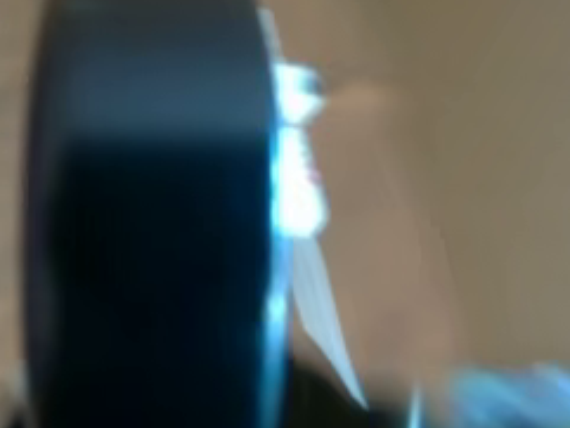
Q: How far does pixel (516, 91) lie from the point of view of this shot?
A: 978 mm from the camera.
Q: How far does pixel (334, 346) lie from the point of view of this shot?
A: 768 mm from the camera.
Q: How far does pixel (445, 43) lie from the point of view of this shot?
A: 993 mm from the camera.
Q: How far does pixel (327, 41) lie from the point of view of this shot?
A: 846 mm from the camera.
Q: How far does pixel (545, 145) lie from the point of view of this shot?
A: 988 mm from the camera.
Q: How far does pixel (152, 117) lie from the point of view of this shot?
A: 45 mm from the camera.
